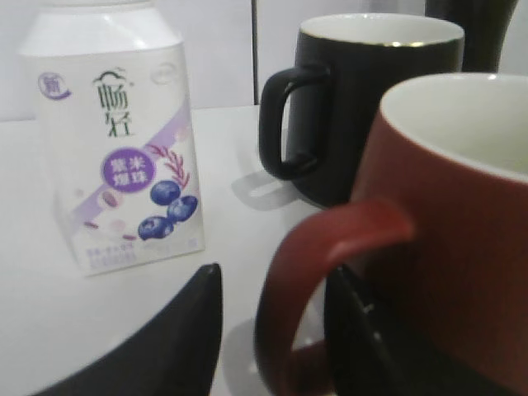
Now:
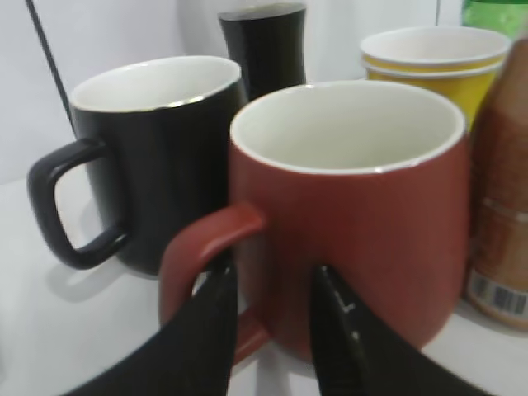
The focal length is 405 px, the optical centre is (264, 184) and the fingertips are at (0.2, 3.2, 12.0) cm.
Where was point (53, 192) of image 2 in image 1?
[283, 106]
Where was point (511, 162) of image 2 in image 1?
out of view
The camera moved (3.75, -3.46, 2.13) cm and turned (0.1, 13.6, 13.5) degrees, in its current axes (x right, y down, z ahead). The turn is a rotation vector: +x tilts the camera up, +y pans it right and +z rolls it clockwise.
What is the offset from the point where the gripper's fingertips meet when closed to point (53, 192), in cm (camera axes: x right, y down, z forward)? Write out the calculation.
Match in image 1: (283, 106)
Lens distortion: small
With the camera's turn undone = (283, 106) rotated by (-0.1, -13.6, -13.5) degrees = (168, 114)
Disparity in x = 168 − 53 = 115 px
Pixels from centre = 168 − 264 = -96 px
Depth = (focal length × move right − pixels from centre × move ahead) / disparity = (405 × 3.75 − (-96) × 2.13) / 115 = (1518.75 − (-204.48)) / 115 = 1723.23 / 115 = 15.0 cm
Right of the camera = (x − centre x) × depth / focal length = (53 − 264) × 15.0 / 405 = -7.8 cm
Down from the camera = (y − centre y) × depth / focal length = (192 − 184) × 15.0 / 405 = 0.3 cm
Offset = (right, down, depth) − fingertips = (-7.8, 0.3, 15.0) − (0.2, 3.2, 12.0) = (-8.0, -2.9, 3.0) cm
Would the fingertips close on that exact spot? no
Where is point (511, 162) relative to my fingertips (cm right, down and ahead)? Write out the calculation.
Match in image 1: out of view, so can't triangulate
Depth ≈ 13.6 cm
Right of the camera = (x − centre x) × depth / focal length = (511 − 264) × 13.6 / 405 = 8.3 cm
Down from the camera = (y − centre y) × depth / focal length = (162 − 184) × 13.6 / 405 = -0.7 cm
Offset = (right, down, depth) − fingertips = (8.3, -0.7, 13.6) − (0.2, 3.2, 12.0) = (8.1, -3.9, 1.6) cm
Would the fingertips close on that exact spot? no
